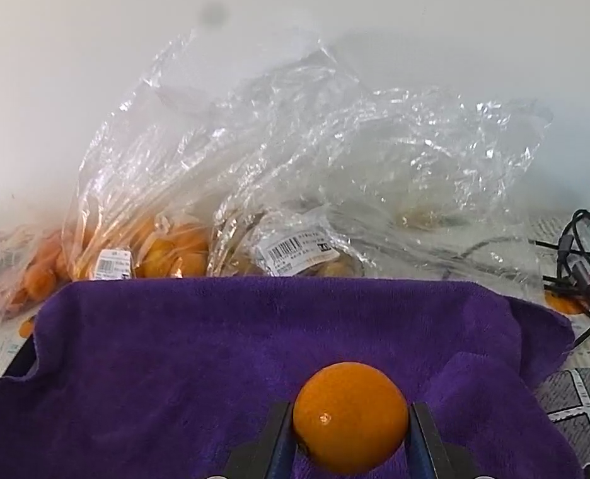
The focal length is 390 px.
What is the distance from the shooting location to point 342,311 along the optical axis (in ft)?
0.77

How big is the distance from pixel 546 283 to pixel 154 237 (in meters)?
0.33

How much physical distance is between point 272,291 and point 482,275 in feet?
0.49

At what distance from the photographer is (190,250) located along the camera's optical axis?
0.33m

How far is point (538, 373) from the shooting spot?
178mm

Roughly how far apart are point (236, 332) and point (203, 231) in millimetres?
121

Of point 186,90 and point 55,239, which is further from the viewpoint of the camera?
point 55,239

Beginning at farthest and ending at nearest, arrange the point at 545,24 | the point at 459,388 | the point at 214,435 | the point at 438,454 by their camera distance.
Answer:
the point at 545,24
the point at 214,435
the point at 459,388
the point at 438,454

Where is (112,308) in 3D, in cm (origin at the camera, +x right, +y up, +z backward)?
(-14.5, -4.8, -27.9)

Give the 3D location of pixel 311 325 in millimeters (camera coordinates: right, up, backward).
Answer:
(10, -54, -240)

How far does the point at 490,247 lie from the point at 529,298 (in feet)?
0.21

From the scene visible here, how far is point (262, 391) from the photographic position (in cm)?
20.9

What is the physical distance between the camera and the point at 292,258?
0.28 m

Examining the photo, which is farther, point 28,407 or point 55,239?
point 55,239

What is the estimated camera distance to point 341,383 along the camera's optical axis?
9.9 cm

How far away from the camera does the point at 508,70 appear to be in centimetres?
29.9

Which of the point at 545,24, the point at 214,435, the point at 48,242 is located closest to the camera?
the point at 214,435

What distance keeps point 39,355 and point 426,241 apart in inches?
12.18

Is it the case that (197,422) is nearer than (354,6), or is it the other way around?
(197,422)

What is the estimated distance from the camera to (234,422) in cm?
19.4

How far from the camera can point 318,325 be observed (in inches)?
9.38

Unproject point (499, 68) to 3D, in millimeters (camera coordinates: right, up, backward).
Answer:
(178, 169, -301)

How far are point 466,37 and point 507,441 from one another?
1.067 ft
